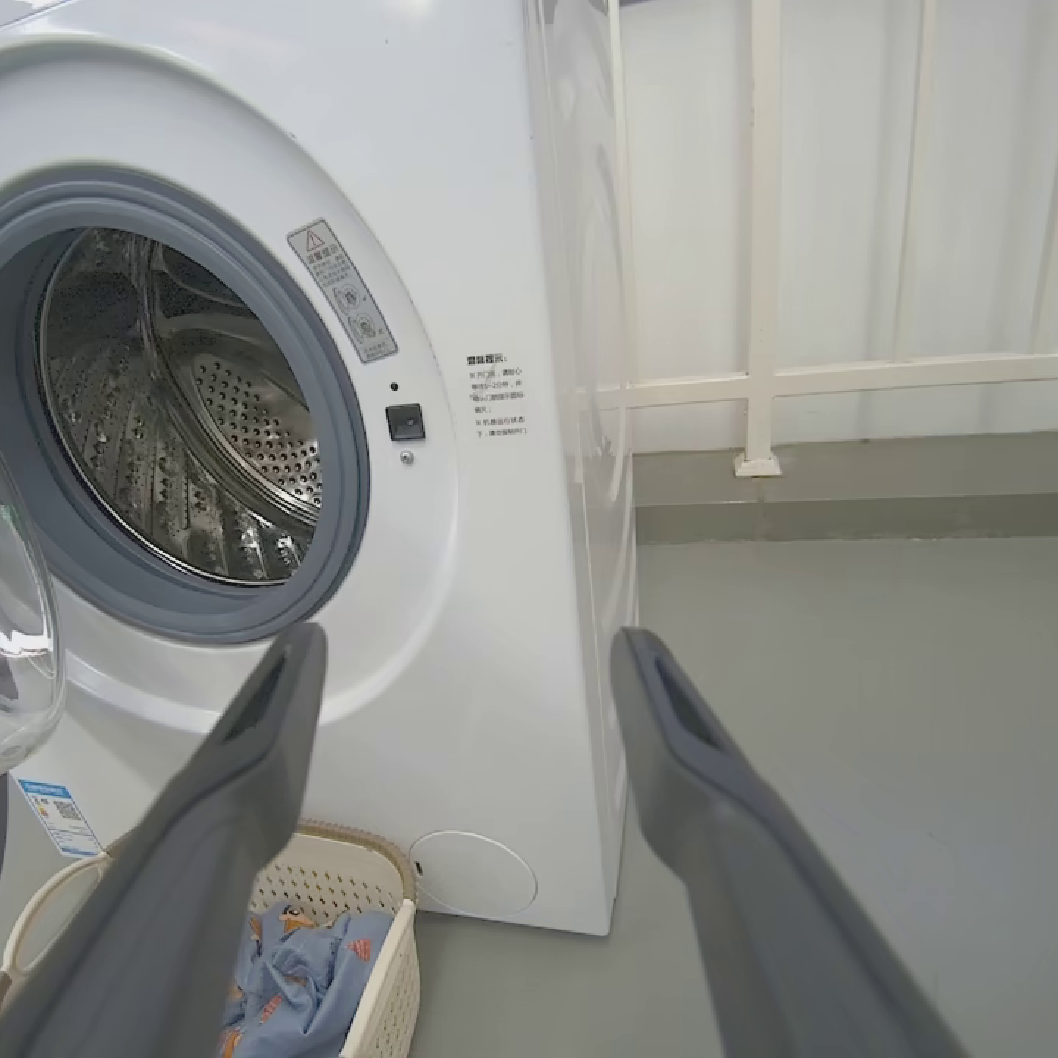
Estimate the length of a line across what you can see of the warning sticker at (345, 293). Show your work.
Real size ~ 8.0 cm
Endpoints: (304, 226), (384, 356)
Size in pixels = sqrt((384 - 304)**2 + (356 - 226)**2) = 153 px
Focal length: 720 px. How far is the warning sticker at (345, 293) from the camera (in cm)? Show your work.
Distance = focal length * real size / size in pixels = 720 * 8.0 / 153 = 37.6 cm
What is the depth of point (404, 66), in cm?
32.2
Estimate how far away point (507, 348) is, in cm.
36.7
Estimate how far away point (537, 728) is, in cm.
47.7
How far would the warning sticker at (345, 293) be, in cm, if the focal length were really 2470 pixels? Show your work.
Distance = focal length * real size / size in pixels = 2470 * 8.0 / 153 = 129.2 cm
